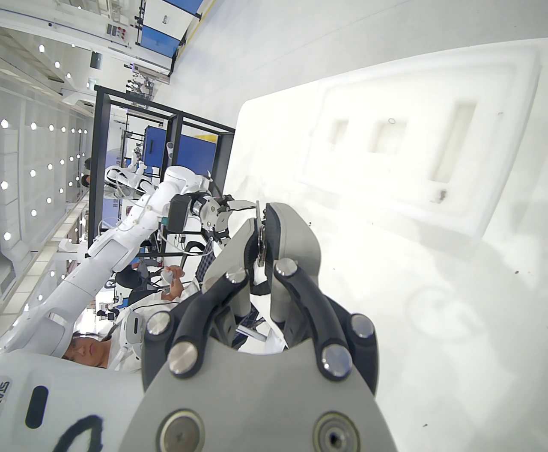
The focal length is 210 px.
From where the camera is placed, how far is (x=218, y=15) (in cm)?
276.9

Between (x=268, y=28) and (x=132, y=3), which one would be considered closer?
(x=268, y=28)

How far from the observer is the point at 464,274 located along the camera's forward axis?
0.23m

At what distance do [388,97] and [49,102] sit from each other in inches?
257.71

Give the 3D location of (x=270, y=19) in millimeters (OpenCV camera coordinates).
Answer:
(38, -1724, 1673)

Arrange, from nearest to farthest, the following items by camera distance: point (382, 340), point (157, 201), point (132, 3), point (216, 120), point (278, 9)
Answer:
point (382, 340), point (157, 201), point (278, 9), point (216, 120), point (132, 3)

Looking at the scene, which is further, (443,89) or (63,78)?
(63,78)

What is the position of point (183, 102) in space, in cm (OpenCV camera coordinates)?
(-152.3, -211.6, 366.9)

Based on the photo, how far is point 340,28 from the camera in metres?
1.10

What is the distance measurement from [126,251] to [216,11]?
3.95m

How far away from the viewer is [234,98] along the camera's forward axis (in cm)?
210.6

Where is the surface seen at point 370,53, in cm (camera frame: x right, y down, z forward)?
(52.0, -81.7, 95.2)

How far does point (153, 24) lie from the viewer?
355.7 centimetres

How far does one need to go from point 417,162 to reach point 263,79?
180.6cm

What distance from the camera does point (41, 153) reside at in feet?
13.40

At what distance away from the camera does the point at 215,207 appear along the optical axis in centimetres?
44.6

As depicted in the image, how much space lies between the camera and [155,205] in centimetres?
49.5

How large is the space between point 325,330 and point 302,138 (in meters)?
0.46

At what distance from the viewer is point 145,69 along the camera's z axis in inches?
176.20

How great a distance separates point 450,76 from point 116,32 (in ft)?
19.91

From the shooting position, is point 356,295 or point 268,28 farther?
point 268,28

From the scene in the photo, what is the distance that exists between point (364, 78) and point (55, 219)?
267.46 inches

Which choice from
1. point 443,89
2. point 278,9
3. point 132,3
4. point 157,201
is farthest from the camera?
point 132,3
